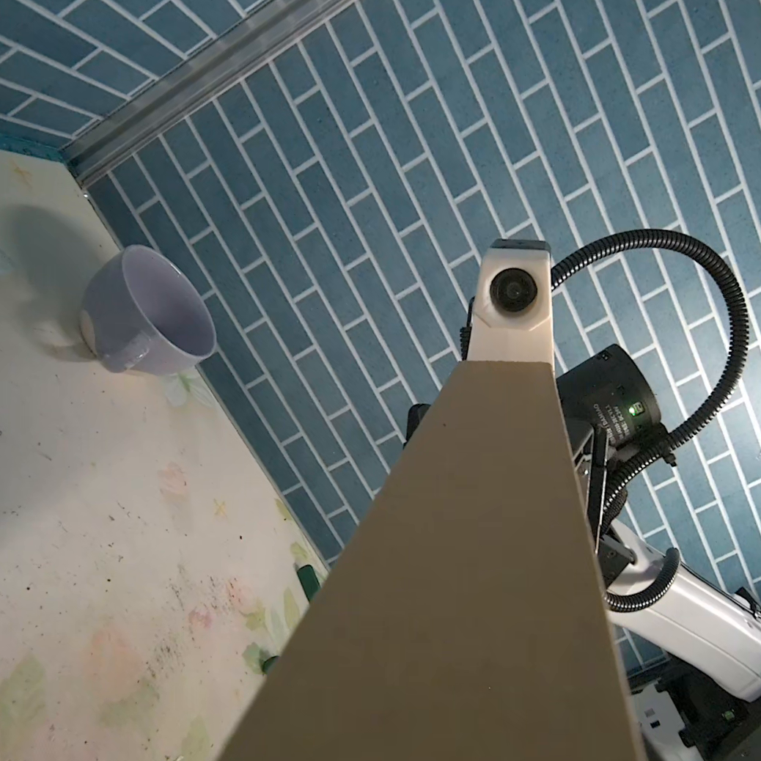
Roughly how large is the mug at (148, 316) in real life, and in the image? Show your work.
Real size ≈ 12.2 cm
Edges: (98, 357), (190, 283)
Apparent size = √((190 − 98)² + (357 − 283)²) = 118 px
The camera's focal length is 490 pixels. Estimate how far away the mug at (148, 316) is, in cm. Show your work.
Distance from the camera = focal length × real size / apparent size = 490 × 12.2 / 118 = 50.7 cm
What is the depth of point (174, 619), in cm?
42.0
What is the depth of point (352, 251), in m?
0.66
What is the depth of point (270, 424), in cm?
71.5
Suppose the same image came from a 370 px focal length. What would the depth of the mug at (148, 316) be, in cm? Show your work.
Distance from the camera = focal length × real size / apparent size = 370 × 12.2 / 118 = 38.3 cm
